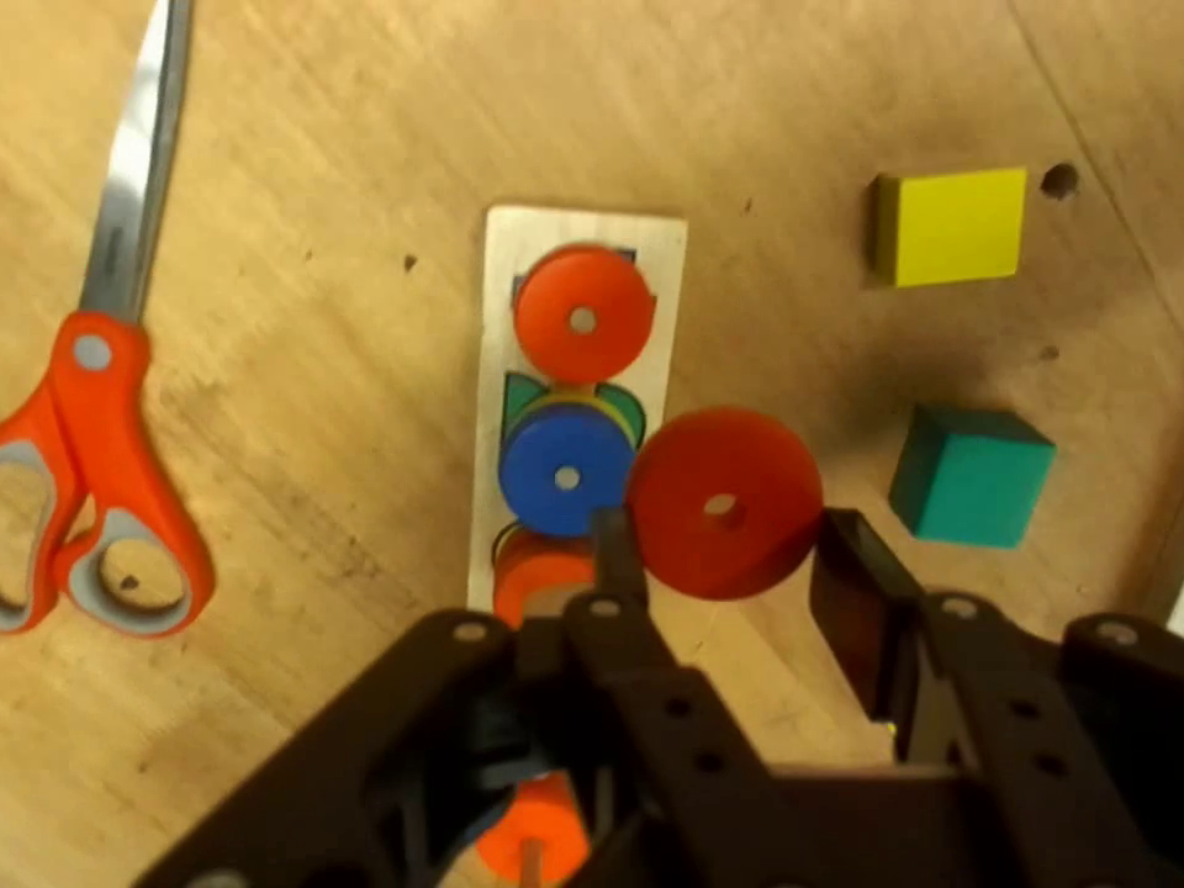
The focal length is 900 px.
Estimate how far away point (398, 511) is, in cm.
28.1
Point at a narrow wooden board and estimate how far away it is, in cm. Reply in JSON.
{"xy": [513, 230], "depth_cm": 24.2}
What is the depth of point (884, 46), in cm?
23.1
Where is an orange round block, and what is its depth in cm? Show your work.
Position in the image: (680, 474)
Edges: (703, 408), (750, 596)
Apparent size = √((750 − 703)² + (596 − 408)²) = 194 px
Physical size ≈ 3.6 cm
Depth = focal length × physical size / apparent size = 900 × 3.6 / 194 = 16.7 cm
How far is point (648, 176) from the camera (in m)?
0.243
